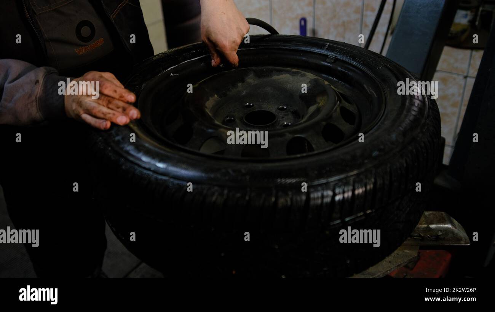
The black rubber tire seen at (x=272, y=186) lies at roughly 107.5 centimeters from the camera.
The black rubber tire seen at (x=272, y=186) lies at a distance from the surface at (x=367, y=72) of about 42.4 centimeters.
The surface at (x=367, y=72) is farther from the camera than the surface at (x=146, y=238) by 18.2 centimeters.
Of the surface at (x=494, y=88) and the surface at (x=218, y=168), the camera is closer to the surface at (x=218, y=168).
